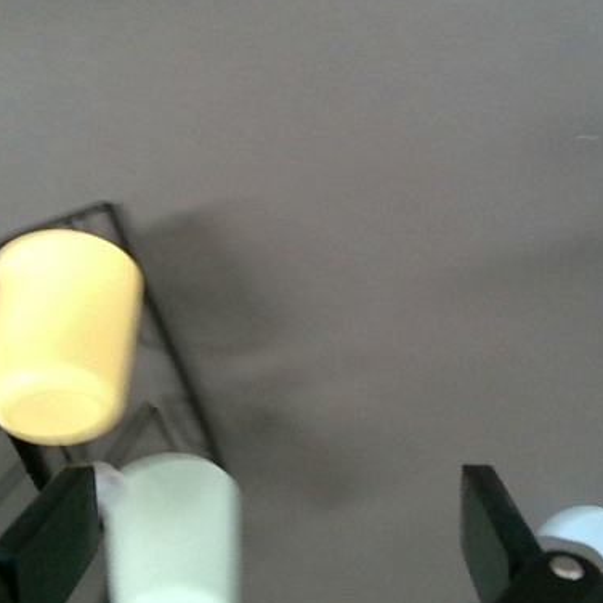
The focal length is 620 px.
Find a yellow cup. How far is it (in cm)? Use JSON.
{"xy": [66, 289], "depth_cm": 29.8}
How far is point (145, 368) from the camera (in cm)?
44.2
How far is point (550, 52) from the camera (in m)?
0.394
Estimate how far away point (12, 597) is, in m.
0.112
